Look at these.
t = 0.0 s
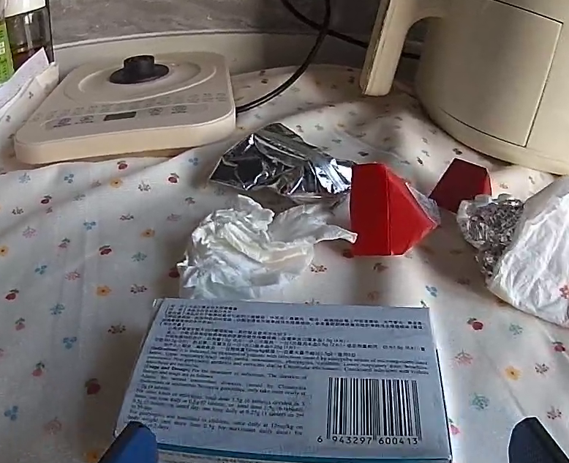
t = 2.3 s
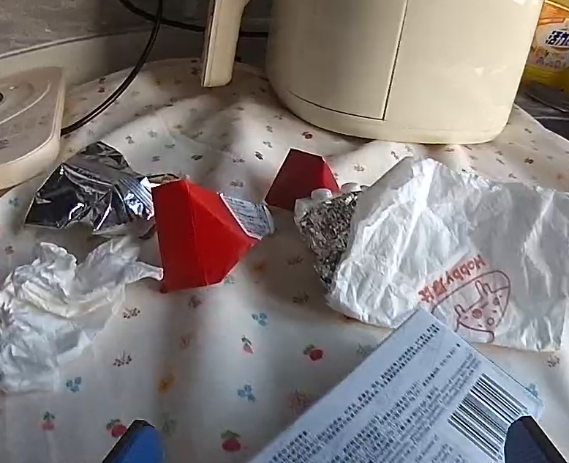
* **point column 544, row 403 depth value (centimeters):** 16
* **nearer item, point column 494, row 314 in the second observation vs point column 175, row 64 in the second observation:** point column 494, row 314 in the second observation
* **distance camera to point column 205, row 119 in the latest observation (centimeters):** 34
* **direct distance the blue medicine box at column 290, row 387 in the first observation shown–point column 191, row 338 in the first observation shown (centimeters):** 4
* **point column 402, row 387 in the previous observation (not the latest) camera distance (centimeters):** 13
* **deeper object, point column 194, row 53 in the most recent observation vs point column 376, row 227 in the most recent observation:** point column 194, row 53 in the most recent observation
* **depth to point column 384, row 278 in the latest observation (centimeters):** 19
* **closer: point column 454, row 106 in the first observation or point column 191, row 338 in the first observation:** point column 191, row 338 in the first observation
